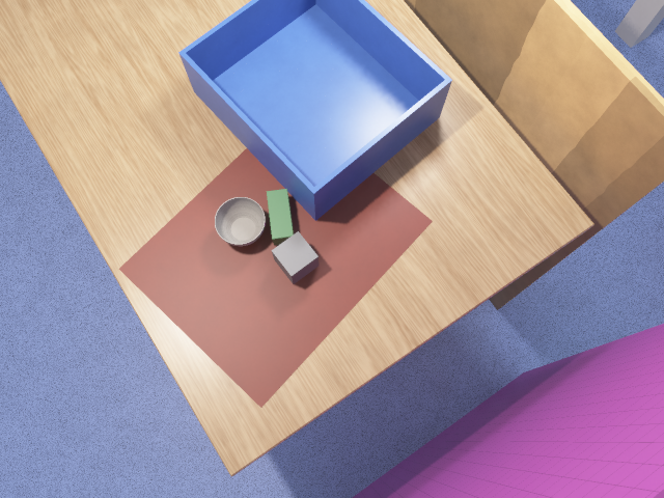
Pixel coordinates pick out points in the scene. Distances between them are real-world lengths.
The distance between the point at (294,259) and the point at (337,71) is 0.390 m.
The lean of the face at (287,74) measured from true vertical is 90°.
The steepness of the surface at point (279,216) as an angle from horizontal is 0°.
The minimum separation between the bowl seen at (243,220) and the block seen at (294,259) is 0.036 m.
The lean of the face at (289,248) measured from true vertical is 90°.
